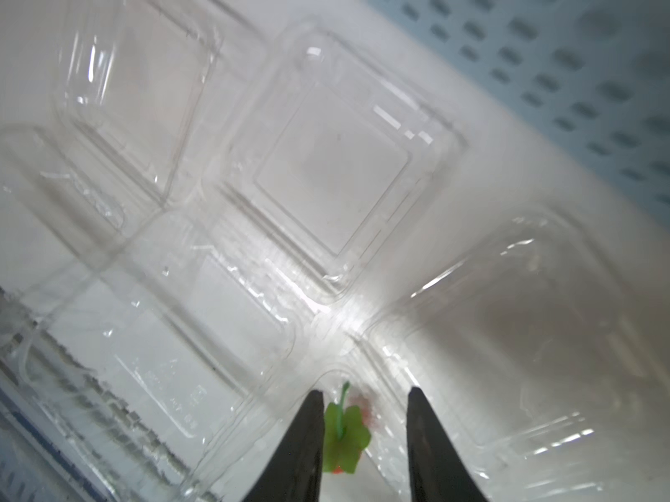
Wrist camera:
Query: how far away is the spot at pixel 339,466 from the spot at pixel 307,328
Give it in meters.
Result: 0.065
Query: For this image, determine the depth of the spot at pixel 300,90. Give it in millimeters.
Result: 146
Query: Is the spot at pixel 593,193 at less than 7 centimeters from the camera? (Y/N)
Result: N
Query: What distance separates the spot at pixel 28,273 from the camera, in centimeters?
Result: 21.1
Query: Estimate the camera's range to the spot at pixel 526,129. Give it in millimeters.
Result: 121
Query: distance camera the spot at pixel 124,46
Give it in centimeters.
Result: 17.3
